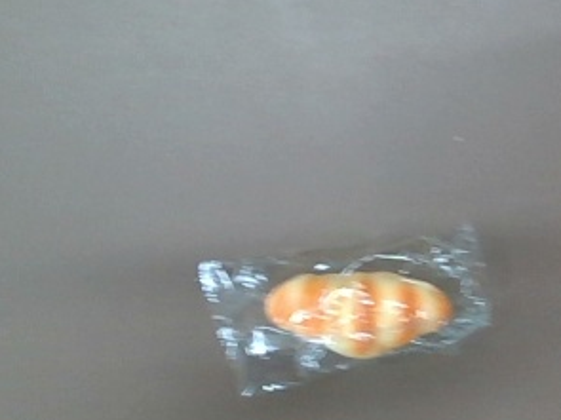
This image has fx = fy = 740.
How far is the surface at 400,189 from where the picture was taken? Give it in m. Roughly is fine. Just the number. 0.54
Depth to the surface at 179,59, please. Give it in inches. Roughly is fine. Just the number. 21
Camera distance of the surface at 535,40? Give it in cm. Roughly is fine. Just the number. 52
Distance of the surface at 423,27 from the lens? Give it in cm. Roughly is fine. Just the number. 53
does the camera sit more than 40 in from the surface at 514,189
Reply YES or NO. NO
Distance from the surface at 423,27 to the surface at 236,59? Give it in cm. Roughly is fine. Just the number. 13
